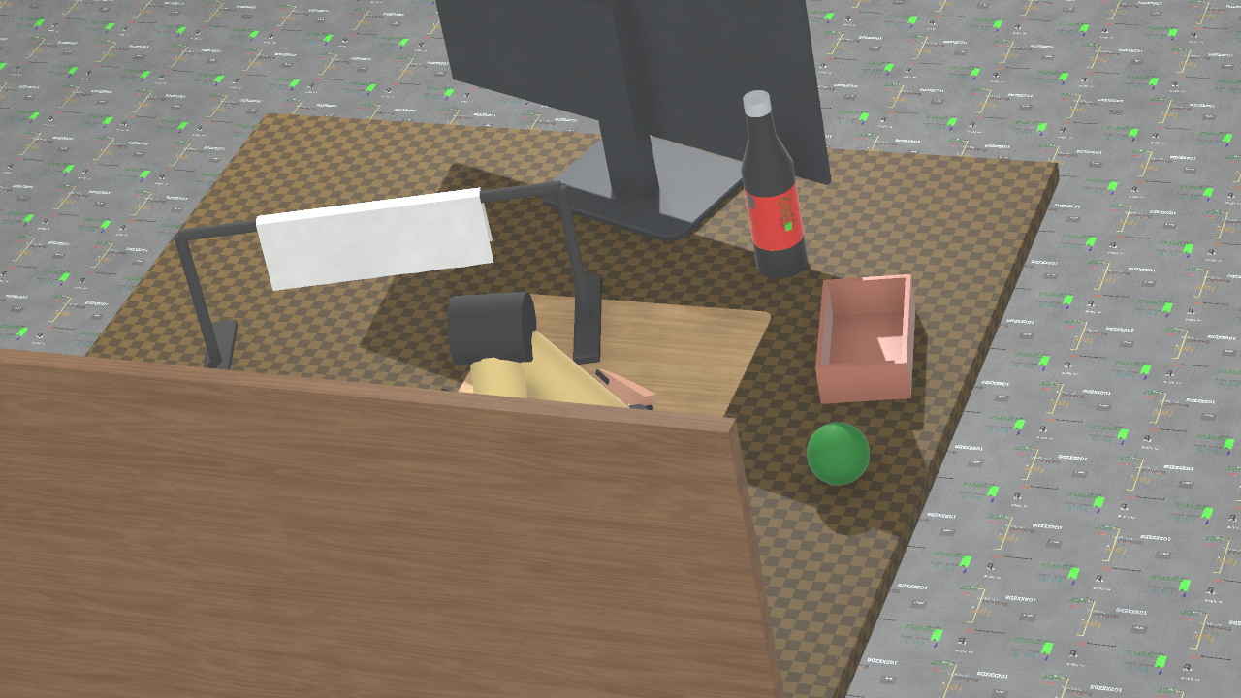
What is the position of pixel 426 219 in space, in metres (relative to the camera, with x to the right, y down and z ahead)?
(-0.219, -0.146, 3.619)

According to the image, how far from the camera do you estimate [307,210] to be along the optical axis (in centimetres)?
363.2

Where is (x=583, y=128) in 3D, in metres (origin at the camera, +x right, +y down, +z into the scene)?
(-0.065, -0.386, 5.634)

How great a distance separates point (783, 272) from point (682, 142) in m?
0.222

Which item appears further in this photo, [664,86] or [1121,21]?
[1121,21]

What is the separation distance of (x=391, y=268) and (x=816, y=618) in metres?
0.713

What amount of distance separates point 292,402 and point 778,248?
931mm

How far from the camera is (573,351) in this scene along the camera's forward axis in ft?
12.001

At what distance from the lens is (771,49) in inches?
143.30

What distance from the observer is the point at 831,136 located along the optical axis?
5.489 meters

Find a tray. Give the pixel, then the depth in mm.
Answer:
[866,339], 3603 mm

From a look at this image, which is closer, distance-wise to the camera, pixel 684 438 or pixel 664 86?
pixel 684 438

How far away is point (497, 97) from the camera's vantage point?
18.903 ft

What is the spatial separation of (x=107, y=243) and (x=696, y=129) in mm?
2036

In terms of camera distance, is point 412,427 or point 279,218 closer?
point 412,427

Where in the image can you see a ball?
[838, 453]

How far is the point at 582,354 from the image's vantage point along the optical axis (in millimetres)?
3648

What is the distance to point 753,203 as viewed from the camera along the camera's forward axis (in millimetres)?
3674

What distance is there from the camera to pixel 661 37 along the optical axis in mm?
3743
